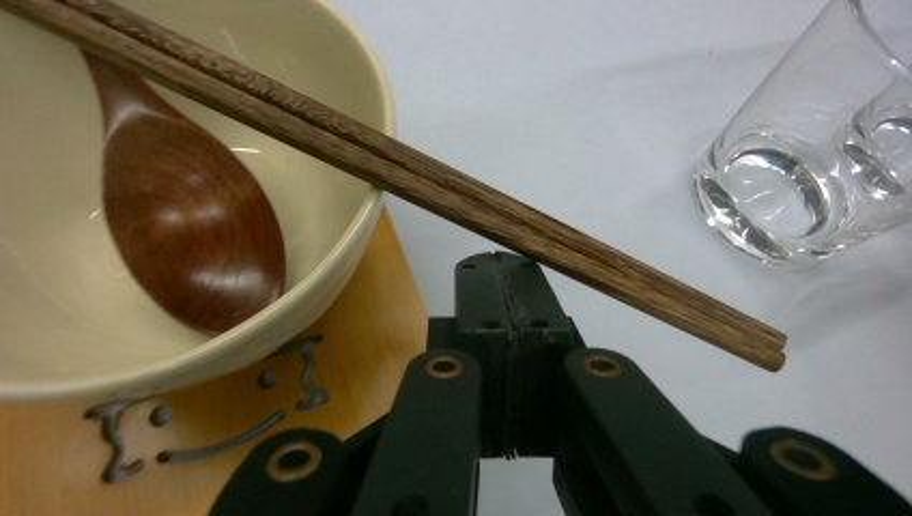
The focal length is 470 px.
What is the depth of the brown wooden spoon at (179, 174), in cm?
12.8
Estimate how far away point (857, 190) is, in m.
0.14
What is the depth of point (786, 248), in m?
0.18
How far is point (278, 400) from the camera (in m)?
0.14
